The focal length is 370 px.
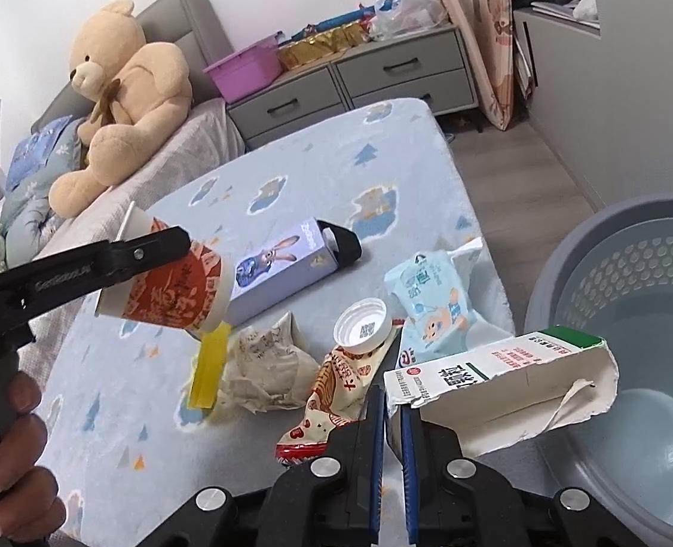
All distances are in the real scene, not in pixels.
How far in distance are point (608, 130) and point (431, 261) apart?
2.375ft

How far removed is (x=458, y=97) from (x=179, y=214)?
109.5 cm

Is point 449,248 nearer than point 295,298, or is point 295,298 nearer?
point 449,248

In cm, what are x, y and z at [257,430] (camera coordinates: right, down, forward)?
(-5.8, 10.9, 23.9)

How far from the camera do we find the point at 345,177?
0.443 meters

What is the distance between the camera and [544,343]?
11.0cm

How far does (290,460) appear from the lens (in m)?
0.168

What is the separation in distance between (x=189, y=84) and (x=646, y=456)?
5.501 feet

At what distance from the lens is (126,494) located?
244 millimetres

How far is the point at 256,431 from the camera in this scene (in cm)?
23.9

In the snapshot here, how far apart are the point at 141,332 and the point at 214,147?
1002mm

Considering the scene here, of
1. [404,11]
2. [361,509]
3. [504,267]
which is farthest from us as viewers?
[404,11]

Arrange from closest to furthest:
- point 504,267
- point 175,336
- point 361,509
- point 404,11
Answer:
point 361,509, point 175,336, point 504,267, point 404,11

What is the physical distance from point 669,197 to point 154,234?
1.142ft

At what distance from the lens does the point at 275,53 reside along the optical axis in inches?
52.88

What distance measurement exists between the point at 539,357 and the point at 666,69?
1.904ft

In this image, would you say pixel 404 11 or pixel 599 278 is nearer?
pixel 599 278

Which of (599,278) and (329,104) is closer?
(599,278)

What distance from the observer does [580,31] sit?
552 millimetres

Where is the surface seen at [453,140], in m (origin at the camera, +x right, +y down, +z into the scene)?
(0.443, -0.533, 1.333)

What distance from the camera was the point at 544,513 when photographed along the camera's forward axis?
0.057m

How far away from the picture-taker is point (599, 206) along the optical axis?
0.769 m

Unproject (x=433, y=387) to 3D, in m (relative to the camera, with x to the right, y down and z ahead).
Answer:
(0.029, 0.035, 0.105)
